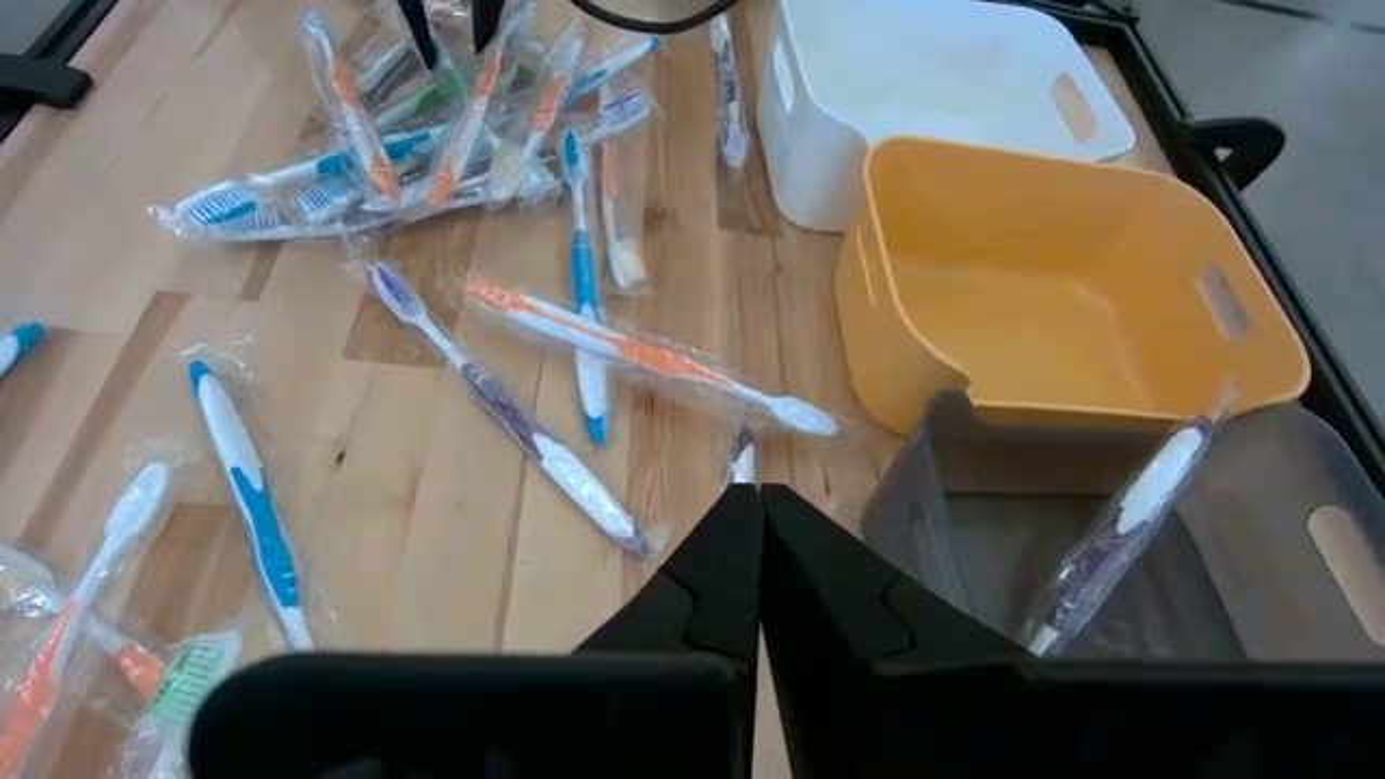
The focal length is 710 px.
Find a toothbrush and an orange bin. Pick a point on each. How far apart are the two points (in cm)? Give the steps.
Toothbrush: at (555, 457), depth ~ 30.3 cm
Orange bin: at (1050, 284), depth ~ 42.7 cm
Gap across the image ~ 29.3 cm
Depth gap = 42.7 - 30.3 = 12.4 cm
Total distance = sqrt(gap across the image**2 + depth gap**2) = sqrt(29.3**2 + 12.4**2) = 31.8 cm
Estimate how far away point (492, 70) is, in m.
0.40
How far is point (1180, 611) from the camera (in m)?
0.33
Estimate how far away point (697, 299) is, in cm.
37.5
